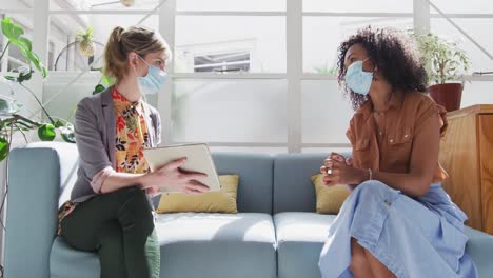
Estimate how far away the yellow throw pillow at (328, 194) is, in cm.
206.4
